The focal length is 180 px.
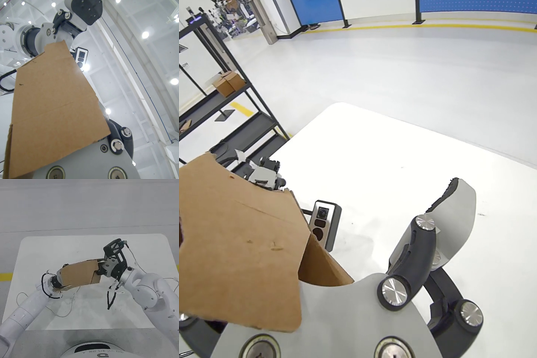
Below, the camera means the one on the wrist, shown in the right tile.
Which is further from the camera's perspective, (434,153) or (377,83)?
(377,83)

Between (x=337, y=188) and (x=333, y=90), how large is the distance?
1.90m

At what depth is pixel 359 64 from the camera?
2.22 metres

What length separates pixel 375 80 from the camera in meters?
1.92

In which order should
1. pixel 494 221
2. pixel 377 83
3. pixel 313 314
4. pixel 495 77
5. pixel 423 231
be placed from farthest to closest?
pixel 377 83
pixel 495 77
pixel 494 221
pixel 423 231
pixel 313 314

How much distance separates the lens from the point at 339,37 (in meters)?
2.94

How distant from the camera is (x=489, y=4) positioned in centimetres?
196.8

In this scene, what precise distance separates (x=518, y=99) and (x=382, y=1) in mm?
2517

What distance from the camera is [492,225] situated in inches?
13.48

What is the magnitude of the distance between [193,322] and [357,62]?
8.860 feet

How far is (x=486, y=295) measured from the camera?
0.955 ft

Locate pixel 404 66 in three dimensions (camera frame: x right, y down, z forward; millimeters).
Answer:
(497, -1240, 1949)

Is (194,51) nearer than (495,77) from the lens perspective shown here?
No

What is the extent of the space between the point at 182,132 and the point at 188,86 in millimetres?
3150

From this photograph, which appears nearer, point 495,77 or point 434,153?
point 434,153

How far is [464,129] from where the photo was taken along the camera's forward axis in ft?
4.35

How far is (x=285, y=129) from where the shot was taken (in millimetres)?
1798

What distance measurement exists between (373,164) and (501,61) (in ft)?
6.64

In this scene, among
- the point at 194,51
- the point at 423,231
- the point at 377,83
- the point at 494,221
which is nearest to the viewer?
the point at 423,231

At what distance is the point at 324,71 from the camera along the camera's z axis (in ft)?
7.67

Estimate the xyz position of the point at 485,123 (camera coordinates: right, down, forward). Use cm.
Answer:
(89.6, -39.1, 131.5)

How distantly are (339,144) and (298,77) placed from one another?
8.153 feet

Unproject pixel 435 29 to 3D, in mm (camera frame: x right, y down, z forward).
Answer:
(1010, -1946, 2263)
